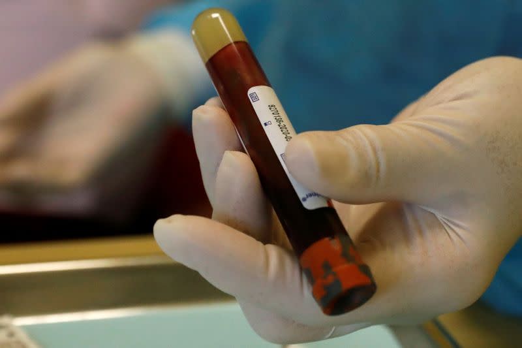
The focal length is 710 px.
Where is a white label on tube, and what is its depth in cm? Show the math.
Position in the image: (280, 138)
Endpoints: (258, 85), (314, 208)
Apparent size = √((314 - 258)² + (208 - 85)²) = 135 px
True size ≈ 4.2 cm
Distance from the camera = focal length × true size / apparent size = 710 × 4.2 / 135 = 22.1 cm
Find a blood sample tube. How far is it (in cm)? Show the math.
Position in the image: (275, 178)
Endpoints: (205, 11), (351, 309)
Apparent size = √((351 - 205)² + (309 - 11)²) = 332 px
True size ≈ 10.3 cm
Distance from the camera = focal length × true size / apparent size = 710 × 10.3 / 332 = 22.0 cm
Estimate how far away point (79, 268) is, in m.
0.301
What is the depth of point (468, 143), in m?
0.225
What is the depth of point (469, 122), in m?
0.227
